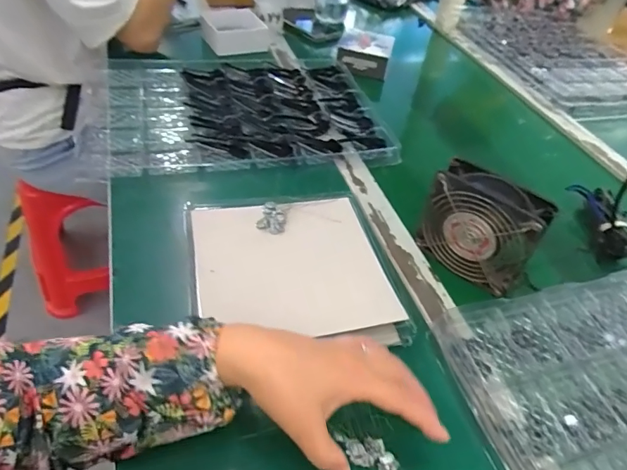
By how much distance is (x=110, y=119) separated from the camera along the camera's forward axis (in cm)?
67.8

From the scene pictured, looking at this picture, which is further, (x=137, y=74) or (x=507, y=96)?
(x=507, y=96)

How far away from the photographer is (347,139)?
67.7 centimetres

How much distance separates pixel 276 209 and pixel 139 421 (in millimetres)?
275

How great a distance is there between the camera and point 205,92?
0.75 meters

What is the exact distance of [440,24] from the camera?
1153mm

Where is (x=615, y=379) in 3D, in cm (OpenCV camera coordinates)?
(28.9, 13.8, 43.6)

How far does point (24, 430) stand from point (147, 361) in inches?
3.63

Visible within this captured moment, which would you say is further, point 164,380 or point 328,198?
point 328,198

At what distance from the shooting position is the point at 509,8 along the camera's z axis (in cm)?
129.3

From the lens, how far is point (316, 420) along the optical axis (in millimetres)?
305

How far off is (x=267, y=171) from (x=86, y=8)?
0.46m

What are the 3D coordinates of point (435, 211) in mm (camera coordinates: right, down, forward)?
(137, -27, 513)

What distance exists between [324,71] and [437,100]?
0.65 m

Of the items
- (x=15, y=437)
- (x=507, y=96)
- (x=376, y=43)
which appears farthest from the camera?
(x=507, y=96)

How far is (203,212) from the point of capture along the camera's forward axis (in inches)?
20.66

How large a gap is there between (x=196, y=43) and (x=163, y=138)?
36.0 cm

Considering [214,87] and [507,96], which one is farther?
[507,96]

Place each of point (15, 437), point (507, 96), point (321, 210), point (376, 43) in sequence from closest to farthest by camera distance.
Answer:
point (15, 437)
point (321, 210)
point (376, 43)
point (507, 96)

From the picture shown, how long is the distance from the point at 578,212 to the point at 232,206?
0.50 metres

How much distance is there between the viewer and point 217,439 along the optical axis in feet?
1.21

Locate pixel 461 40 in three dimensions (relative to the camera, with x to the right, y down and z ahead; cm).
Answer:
(36.0, -47.1, 110.3)

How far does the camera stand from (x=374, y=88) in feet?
3.05
